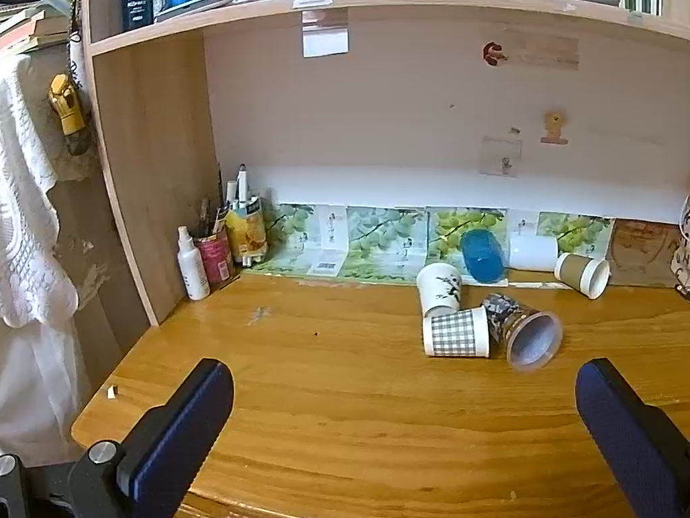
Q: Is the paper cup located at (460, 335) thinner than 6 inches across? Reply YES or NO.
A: YES
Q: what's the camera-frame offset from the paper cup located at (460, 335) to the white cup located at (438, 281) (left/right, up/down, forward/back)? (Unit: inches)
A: left 0.8 / up 2.5 / forward 4.1
